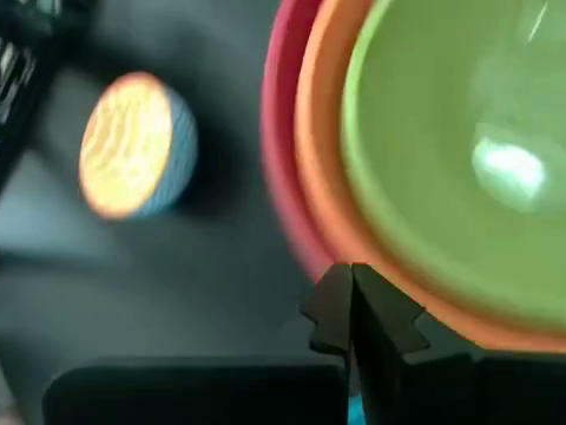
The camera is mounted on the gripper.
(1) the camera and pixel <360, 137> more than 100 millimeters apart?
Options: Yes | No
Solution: Yes
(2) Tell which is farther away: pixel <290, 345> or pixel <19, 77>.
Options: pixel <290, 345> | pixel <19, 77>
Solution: pixel <19, 77>
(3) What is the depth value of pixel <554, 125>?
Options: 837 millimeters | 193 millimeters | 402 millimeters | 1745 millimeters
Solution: 193 millimeters
